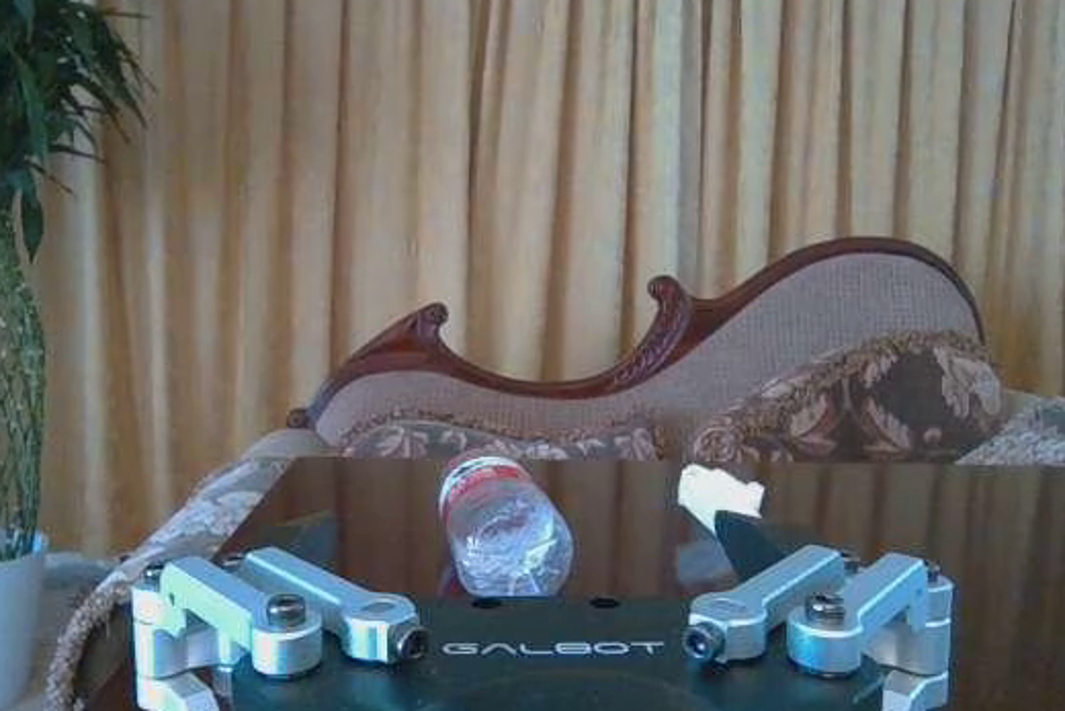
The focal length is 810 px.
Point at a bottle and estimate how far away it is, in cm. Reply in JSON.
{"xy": [504, 523], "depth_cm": 43.8}
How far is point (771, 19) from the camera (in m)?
2.457
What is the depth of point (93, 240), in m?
2.383
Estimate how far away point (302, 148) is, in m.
2.413
